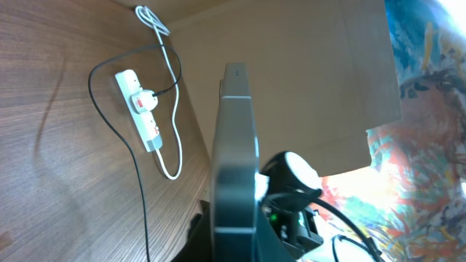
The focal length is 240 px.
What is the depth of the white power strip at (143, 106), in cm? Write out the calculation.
Physical size ≈ 20.4 cm
Edge pixels: (128, 69), (160, 146)
Size in pixels = sqrt((160 - 128)^2 + (146 - 69)^2) = 83 px
Distance = focal length * physical size / size in pixels = 240 * 20.4 / 83 = 59.0 cm
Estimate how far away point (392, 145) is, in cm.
225.8
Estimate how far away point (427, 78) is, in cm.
209.5
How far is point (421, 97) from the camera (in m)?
2.135
